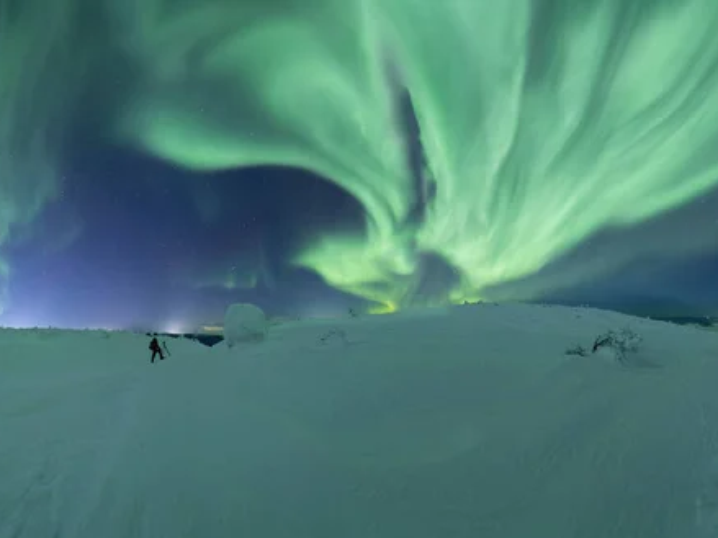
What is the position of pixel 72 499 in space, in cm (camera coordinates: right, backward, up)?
(-429, -746, -351)

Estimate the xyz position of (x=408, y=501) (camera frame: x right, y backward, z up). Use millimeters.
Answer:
(715, -6587, -3326)

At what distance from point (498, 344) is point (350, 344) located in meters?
4.85

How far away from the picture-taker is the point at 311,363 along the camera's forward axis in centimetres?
1309

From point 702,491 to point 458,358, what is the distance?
23.6 ft

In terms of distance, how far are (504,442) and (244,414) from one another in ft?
17.3

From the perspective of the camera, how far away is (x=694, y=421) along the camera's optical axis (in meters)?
7.18

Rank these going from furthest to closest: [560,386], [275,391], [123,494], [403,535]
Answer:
1. [275,391]
2. [560,386]
3. [123,494]
4. [403,535]

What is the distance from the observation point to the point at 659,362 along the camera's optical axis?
1109 centimetres

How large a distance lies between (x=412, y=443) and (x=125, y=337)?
44125 millimetres

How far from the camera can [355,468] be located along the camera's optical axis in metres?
7.46

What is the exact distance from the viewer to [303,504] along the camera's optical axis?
6756 millimetres

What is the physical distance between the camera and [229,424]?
9.39m

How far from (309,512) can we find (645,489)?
4.54 m

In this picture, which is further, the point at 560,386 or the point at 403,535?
the point at 560,386

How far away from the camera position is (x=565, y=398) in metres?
8.87

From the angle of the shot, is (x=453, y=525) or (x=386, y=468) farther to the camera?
(x=386, y=468)

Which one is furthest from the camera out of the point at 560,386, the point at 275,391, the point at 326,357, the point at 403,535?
the point at 326,357

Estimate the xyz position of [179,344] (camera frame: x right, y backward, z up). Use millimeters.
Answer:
(-17174, -46732, -7381)

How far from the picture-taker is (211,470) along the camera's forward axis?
25.4 ft

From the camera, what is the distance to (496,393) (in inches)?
386

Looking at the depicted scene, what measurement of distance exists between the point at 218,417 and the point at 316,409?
196 centimetres

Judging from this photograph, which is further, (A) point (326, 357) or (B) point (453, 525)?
(A) point (326, 357)
